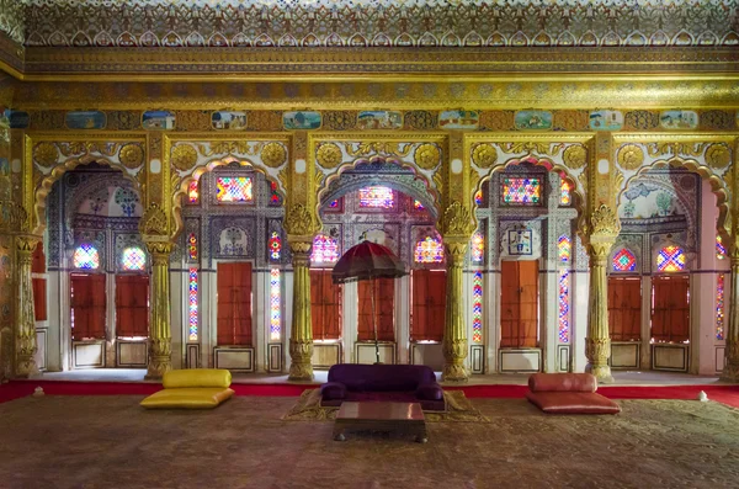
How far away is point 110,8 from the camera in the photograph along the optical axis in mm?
11641

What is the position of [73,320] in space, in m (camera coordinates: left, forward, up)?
(7.33, 14.25, -1.89)

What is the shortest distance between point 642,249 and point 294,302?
894cm

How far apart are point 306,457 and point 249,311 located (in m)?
7.83

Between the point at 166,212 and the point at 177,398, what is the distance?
4408 millimetres

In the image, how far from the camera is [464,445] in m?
7.52

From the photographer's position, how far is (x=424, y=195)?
46.3 feet

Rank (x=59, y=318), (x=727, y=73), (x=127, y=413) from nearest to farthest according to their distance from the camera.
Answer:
(x=127, y=413)
(x=727, y=73)
(x=59, y=318)

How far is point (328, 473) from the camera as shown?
6.44 m

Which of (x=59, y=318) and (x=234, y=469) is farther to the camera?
(x=59, y=318)

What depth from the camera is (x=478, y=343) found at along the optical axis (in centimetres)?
1431

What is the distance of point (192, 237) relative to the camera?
14375 mm

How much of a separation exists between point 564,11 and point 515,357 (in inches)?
313

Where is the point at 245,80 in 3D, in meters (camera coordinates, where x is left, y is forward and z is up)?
(2.55, 11.84, 3.37)

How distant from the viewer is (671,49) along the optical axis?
1146 cm

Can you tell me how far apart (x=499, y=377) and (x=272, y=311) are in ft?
18.8

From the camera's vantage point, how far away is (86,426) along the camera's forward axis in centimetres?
845

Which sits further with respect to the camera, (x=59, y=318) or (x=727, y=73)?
(x=59, y=318)

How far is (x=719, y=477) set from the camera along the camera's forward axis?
250 inches

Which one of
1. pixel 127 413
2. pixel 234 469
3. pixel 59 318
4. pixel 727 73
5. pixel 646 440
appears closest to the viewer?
pixel 234 469

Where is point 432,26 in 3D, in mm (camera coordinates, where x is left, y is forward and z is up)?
(-1286, 11672, 4420)

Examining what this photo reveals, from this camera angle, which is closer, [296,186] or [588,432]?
[588,432]

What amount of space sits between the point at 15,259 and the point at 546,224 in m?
12.2
